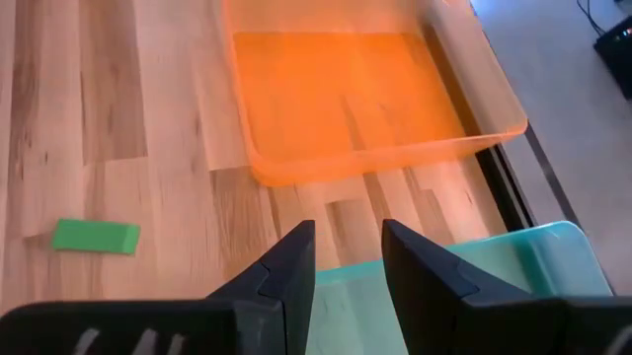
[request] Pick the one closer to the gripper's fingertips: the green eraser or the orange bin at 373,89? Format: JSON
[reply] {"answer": "green eraser"}
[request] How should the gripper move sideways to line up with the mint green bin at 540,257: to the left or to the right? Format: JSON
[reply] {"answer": "right"}
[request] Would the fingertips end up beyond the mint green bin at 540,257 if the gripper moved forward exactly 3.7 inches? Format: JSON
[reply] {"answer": false}
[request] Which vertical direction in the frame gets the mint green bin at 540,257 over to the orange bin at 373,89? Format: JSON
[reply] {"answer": "up"}
